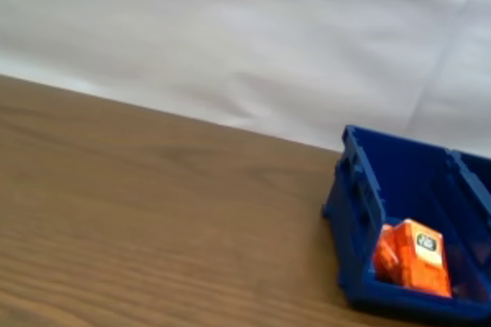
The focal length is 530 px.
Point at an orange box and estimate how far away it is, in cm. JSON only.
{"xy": [409, 262], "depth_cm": 38.3}
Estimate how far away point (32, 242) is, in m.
0.379
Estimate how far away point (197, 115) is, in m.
0.608
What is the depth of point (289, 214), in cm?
48.4
